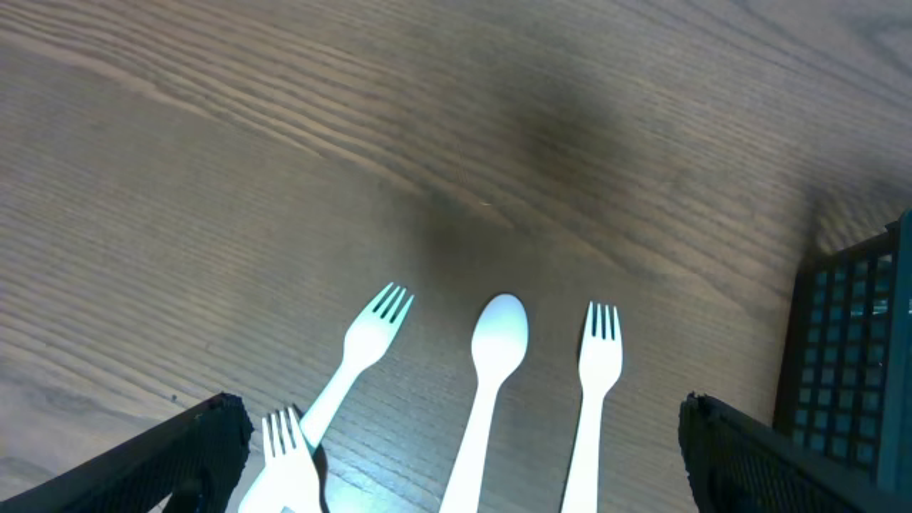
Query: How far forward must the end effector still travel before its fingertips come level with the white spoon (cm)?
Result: 16.4 centimetres
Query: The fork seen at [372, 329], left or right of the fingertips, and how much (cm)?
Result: left: 5.2 centimetres
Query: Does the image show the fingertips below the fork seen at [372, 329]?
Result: yes
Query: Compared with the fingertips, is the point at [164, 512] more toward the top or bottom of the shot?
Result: bottom
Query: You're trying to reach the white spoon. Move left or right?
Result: right
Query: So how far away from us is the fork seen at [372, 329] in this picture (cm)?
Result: 27.6 centimetres
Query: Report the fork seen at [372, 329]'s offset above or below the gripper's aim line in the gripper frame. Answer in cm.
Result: down: 8.8 centimetres
